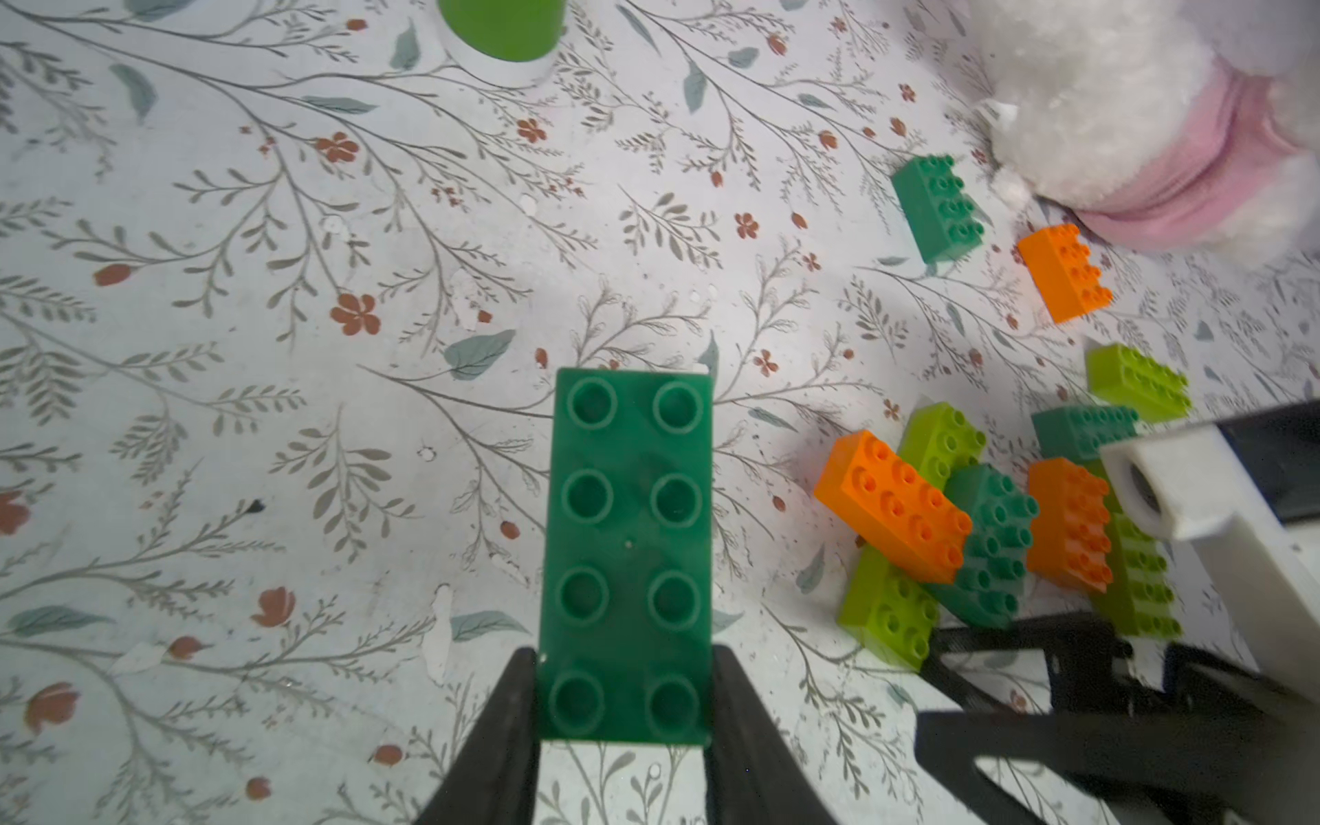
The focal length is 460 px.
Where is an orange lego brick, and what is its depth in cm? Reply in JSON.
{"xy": [873, 488], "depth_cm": 19.4}
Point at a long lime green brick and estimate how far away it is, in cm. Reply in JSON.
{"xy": [891, 611], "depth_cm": 20.3}
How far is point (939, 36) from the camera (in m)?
0.393
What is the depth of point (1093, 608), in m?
0.267
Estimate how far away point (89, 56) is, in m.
0.183
